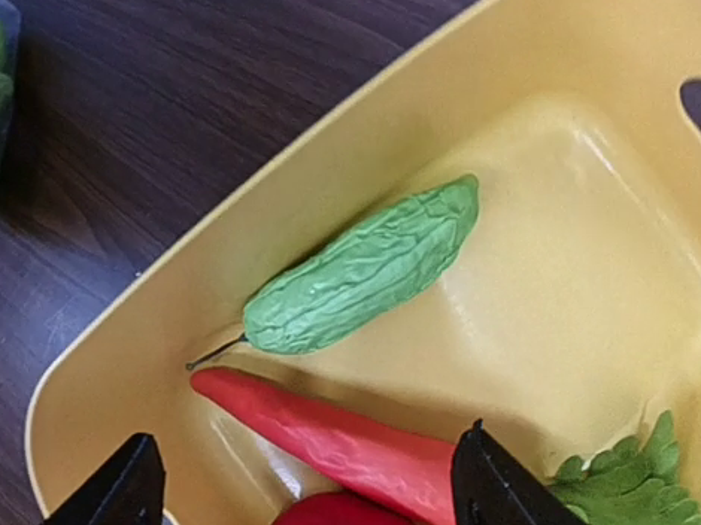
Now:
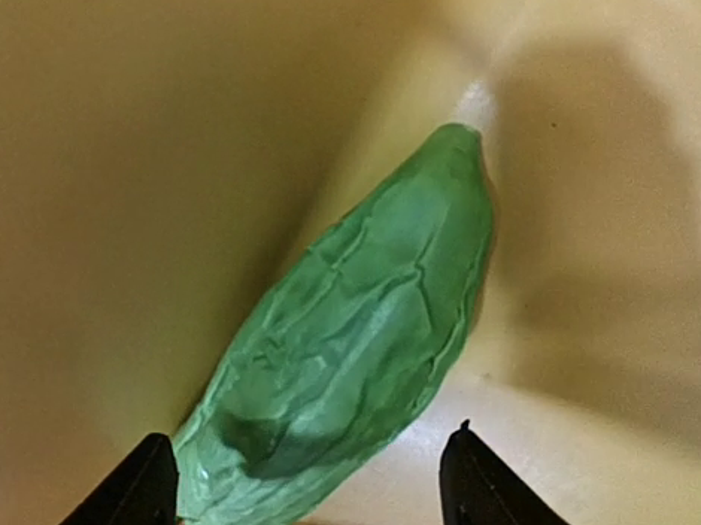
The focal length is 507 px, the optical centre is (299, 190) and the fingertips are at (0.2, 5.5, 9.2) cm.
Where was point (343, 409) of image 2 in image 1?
[412, 263]
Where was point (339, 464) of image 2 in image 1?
[390, 297]
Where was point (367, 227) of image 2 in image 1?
[441, 195]
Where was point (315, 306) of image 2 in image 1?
[414, 217]
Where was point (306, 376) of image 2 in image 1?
[402, 243]
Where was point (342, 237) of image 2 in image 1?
[428, 196]
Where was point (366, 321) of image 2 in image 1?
[433, 229]
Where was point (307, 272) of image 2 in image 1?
[409, 205]
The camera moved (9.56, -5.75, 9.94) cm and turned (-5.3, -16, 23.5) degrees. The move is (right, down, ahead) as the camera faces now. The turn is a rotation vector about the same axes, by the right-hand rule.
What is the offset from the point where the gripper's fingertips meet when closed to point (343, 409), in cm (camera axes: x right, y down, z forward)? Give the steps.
In image 1: (412, 263)
Lens distortion: noticeable, but triangulation still works here
Without the rotation = (412, 263) rotated by (5.3, 16, -23.5) degrees = (583, 135)
Shift in y = 135 - 409 = -274 px
Pixels from centre = 135 - 190 = -55 px
Depth = (focal length * move down - pixels from centre * move ahead) / shift = (507 * (-5.75) - (-55) * 9.94) / (-274) = (-2915.25 - (-546.7)) / (-274) = -2368.55 / (-274) = 8.6 cm
Right of the camera ≈ 0.8 cm
Down from the camera ≈ 4.0 cm
Offset = (right, down, depth) - fingertips = (0.8, 4.0, 8.6) - (0.2, 5.5, 9.2) = (0.6, -1.5, -0.6) cm
Between the fingers? maybe
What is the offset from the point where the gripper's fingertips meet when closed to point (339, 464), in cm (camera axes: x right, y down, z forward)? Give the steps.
In image 1: (390, 297)
Lens distortion: too large to triangulate
Depth ≈ 9.4 cm
Right of the camera ≈ 0.8 cm
Down from the camera ≈ 5.7 cm
Offset = (right, down, depth) - fingertips = (0.8, 5.7, 9.4) - (0.2, 5.5, 9.2) = (0.6, 0.2, 0.2) cm
Between the fingers? yes
